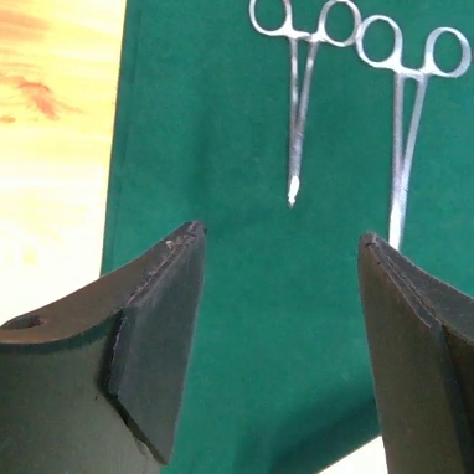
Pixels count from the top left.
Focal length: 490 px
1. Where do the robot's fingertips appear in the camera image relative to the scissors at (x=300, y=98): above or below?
below
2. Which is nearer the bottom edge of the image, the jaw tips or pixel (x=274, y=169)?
the jaw tips
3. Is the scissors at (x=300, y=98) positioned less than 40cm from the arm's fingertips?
yes
